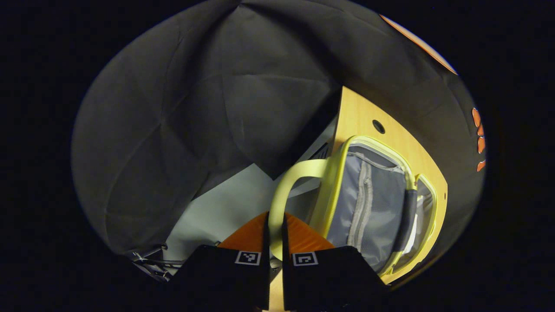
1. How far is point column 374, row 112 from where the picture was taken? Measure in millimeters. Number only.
369
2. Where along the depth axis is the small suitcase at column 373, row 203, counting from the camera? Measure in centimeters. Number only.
17.1
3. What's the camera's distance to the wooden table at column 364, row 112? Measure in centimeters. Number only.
34.7
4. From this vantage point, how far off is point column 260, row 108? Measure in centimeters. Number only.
43.0
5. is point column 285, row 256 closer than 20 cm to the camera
Yes.
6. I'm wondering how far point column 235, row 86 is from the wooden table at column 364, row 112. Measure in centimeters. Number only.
39.3
